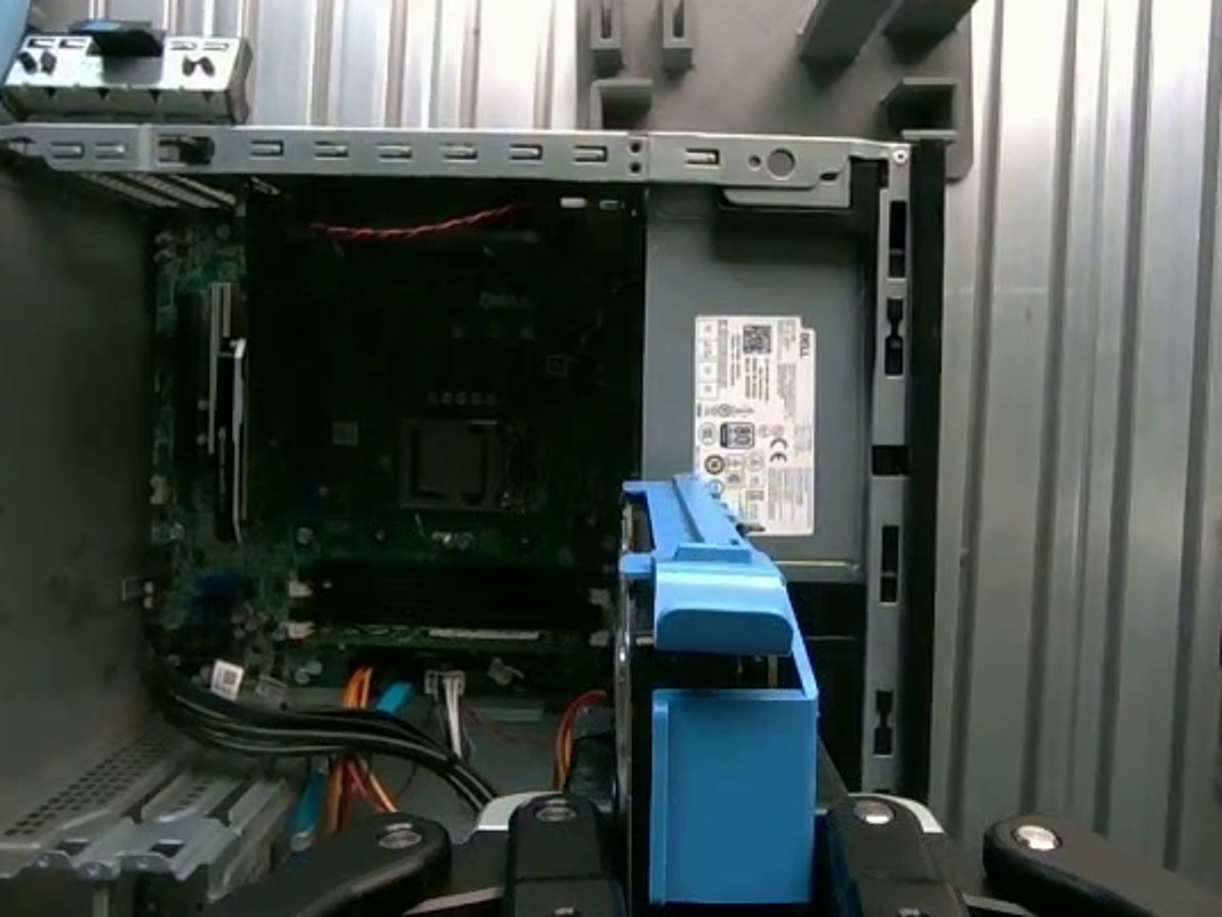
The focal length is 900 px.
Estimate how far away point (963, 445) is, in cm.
47.8
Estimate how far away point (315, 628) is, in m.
0.45
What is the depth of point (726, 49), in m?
0.47
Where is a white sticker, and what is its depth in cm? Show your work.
Position in the image: (751, 361)
Endpoints: (754, 318), (754, 525)
Size in pixels = 525 - 318 = 207 px
True size ≈ 7.3 cm
Depth = focal length · true size / size in pixels = 900 · 7.3 / 207 = 31.7 cm
